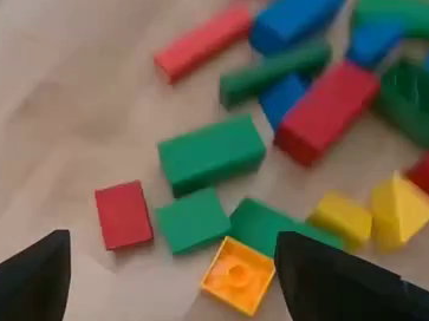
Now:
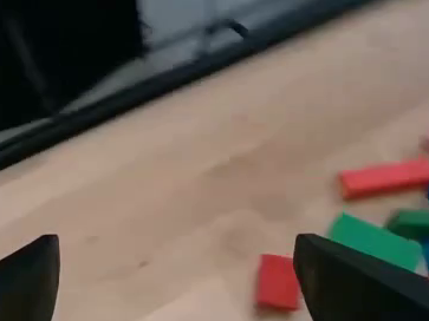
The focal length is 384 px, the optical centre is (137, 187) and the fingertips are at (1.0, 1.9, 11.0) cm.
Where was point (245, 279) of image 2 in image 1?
[93, 226]
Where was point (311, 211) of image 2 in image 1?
[138, 114]
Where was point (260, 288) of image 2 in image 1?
[105, 232]
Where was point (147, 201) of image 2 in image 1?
out of view
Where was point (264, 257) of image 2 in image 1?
[99, 194]
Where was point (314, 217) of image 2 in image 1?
[143, 120]
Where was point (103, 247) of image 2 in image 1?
out of view
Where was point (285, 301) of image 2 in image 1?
[137, 237]
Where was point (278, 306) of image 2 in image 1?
[132, 244]
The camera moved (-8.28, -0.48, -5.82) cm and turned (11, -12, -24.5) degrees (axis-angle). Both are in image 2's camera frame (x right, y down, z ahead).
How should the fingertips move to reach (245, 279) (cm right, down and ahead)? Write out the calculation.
Match in image 1: (93, 226)
Lens distortion: small
With the camera's turn undone = (93, 226) rotated by (-11, 12, 24.5) degrees = (143, 295)
Shift in x = 143 - 245 = -102 px
Pixels from centre = 143 - 137 = 6 px
Depth = (focal length * move right - pixels from centre * move ahead) / shift = (384 * (-8.28) - 6 * (-5.82)) / (-102) = (-3179.52 - (-34.92)) / (-102) = -3144.6 / (-102) = 30.8 cm
Right of the camera = (x - centre x) * depth / focal length = (245 - 137) * 30.8 / 384 = 8.7 cm
Down from the camera = (y - centre y) * depth / focal length = (279 - 187) * 30.8 / 384 = 7.4 cm
Offset = (right, down, depth) - fingertips = (8.7, 7.4, 30.8) - (1.0, 1.9, 11.0) = (7.7, 5.5, 19.8) cm
Would closing now pinch that exact spot? no
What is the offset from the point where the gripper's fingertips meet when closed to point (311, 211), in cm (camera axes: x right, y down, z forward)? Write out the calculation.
Match in image 1: (138, 114)
Lens distortion: small
With the camera's turn undone = (138, 114) rotated by (-11, 12, 24.5) degrees = (232, 210)
Shift in x = 232 - 311 = -79 px
Pixels from centre = 232 - 137 = 95 px
Depth = (focal length * move right - pixels from centre * move ahead) / shift = (384 * (-8.28) - 95 * (-5.82)) / (-79) = (-3179.52 - (-552.9)) / (-79) = -2626.62 / (-79) = 33.2 cm
Right of the camera = (x - centre x) * depth / focal length = (311 - 137) * 33.2 / 384 = 15.0 cm
Down from the camera = (y - centre y) * depth / focal length = (211 - 187) * 33.2 / 384 = 2.1 cm
Offset = (right, down, depth) - fingertips = (15.0, 2.1, 33.2) - (1.0, 1.9, 11.0) = (14.0, 0.2, 22.2) cm
Would closing now pinch that exact spot? no
